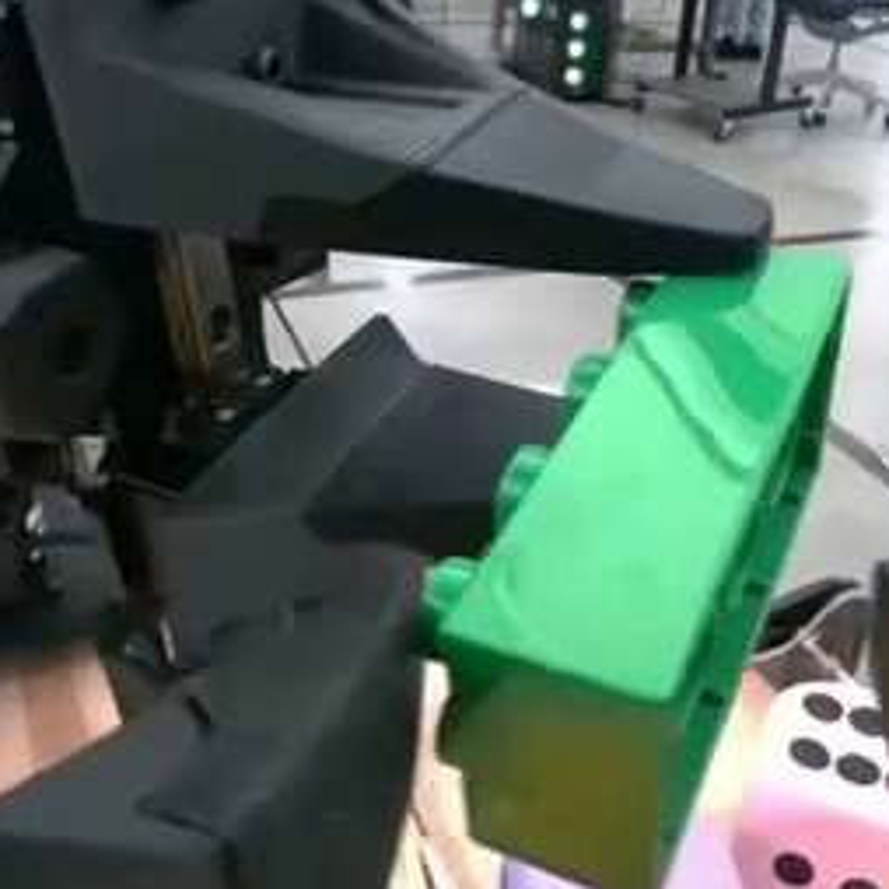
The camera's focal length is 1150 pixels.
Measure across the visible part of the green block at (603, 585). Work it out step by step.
Actual span ~ 6.4 cm
Edges: (500, 848), (724, 278)
Apparent span = sqrt((724 - 500)**2 + (848 - 278)**2) = 612 px
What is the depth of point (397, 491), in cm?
15.6
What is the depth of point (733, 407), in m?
0.111
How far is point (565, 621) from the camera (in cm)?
9.2
